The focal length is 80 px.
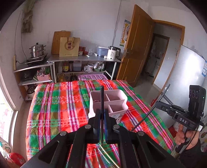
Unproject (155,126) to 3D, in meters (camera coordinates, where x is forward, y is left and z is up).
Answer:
(0.376, -0.324, -0.220)

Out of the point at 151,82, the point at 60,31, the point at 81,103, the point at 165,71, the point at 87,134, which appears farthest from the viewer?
the point at 151,82

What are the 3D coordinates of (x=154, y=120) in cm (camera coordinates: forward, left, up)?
(40.8, -33.7, -19.2)

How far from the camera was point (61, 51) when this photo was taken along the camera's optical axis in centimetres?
100.2

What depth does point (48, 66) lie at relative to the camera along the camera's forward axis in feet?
3.12

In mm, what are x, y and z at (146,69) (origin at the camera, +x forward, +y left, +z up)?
(3276, -2084, 986)

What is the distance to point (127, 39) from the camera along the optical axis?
3.683 ft

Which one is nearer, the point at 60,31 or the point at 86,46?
the point at 60,31

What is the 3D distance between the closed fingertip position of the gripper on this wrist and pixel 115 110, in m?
0.24

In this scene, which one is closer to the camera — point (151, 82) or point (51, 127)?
point (51, 127)

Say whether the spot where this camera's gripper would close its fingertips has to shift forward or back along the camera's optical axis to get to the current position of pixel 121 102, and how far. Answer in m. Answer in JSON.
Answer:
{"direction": "forward", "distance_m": 0.214}

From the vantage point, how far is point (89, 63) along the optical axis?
1589mm

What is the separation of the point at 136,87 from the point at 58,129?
2.30 m

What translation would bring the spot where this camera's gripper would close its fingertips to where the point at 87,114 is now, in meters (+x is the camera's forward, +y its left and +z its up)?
(0.256, 0.075, -0.086)

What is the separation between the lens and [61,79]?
1.35 meters

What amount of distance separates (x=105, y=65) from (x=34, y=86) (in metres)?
1.50

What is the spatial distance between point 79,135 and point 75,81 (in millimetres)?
576

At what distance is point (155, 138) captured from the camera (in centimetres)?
30.6

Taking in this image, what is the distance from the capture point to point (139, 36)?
3.833 feet

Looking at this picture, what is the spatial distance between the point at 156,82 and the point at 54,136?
324.5 centimetres

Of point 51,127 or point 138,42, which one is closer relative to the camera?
point 51,127

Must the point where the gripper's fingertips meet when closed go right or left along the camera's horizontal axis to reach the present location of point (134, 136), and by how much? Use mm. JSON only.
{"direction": "right", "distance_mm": 33}

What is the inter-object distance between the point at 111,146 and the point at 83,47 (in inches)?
61.03

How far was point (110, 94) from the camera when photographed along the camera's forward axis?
358 mm

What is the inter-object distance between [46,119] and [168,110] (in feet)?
1.56

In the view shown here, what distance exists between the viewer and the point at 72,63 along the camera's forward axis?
1.34m

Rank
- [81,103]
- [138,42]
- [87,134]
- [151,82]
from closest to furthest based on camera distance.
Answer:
[87,134] → [81,103] → [138,42] → [151,82]
